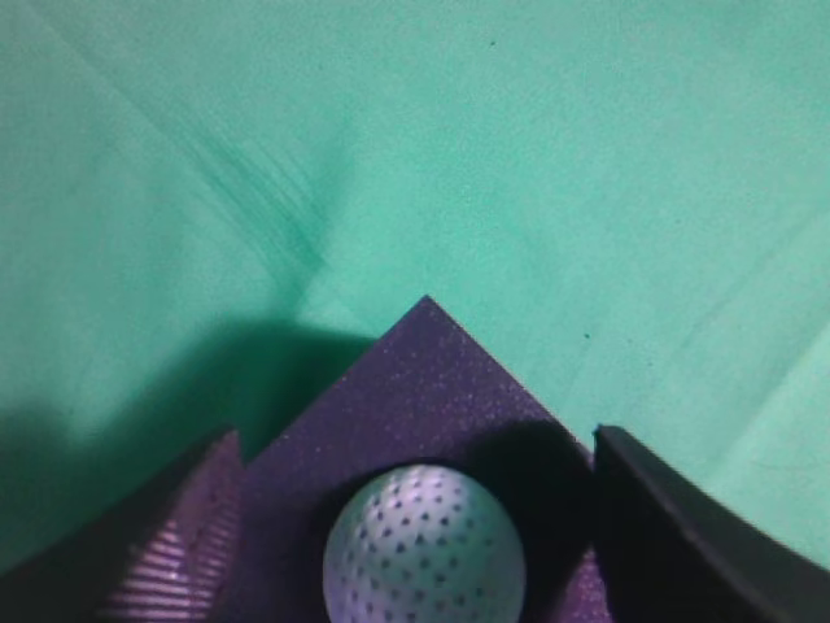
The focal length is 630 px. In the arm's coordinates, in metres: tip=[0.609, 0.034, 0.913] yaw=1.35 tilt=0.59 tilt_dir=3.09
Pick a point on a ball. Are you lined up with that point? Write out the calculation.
Ball: pixel (426, 545)
Going straight down, the gripper lands at: (420, 416)
Error right in the picture ≈ 0.003 m
Error up in the picture ≈ -0.023 m
Picture right, in the arm's axes = (cos(yaw), sin(yaw)) = (cos(1.35), sin(1.35)) = (0.219, 0.976)
Picture up, in the arm's axes = (-sin(yaw), cos(yaw)) = (-0.976, 0.219)
Move = error right × picture right + error up × picture up = 0.003 × (0.219, 0.976) + (-0.023) × (-0.976, 0.219) = (0.023, -0.002) m
Target = tip + move = (0.609, 0.034) + (0.023, -0.002) = (0.632, 0.032) m
Distance to move = √(0.023² + (-0.002)²) = 0.023 m
Lined up (within 0.02 m)? 0.023 ≥ 0.02, so no
